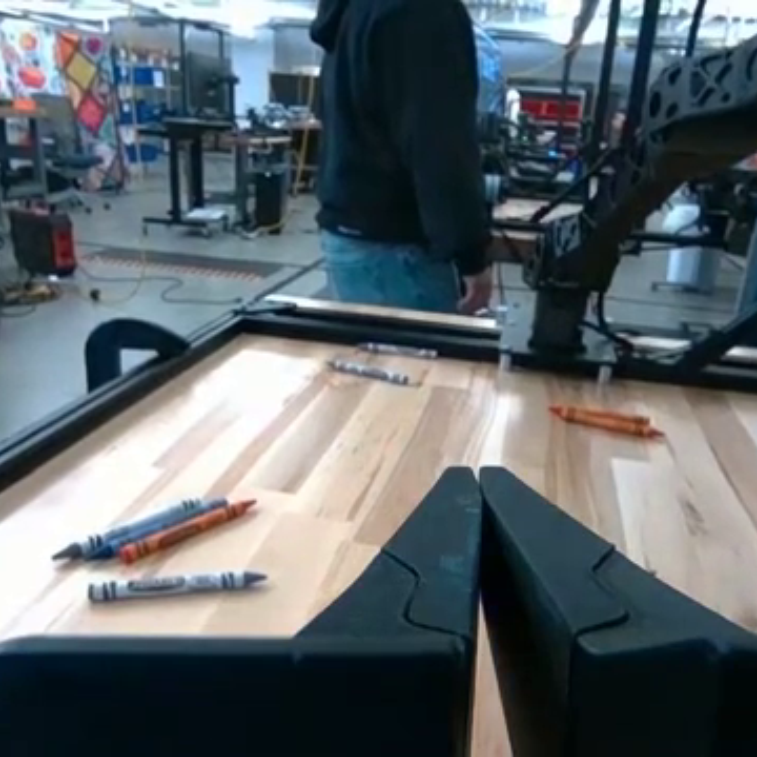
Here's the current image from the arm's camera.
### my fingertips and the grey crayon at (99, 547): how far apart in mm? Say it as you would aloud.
Three hundred fifty-one millimetres

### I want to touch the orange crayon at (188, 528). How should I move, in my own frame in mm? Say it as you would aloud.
Left by one hundred fifty-four millimetres; down by one hundred seventy-one millimetres; forward by two hundred sixty-seven millimetres

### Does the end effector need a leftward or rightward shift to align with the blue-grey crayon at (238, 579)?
Left

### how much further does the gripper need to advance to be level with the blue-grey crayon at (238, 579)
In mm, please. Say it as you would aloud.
Two hundred twenty millimetres

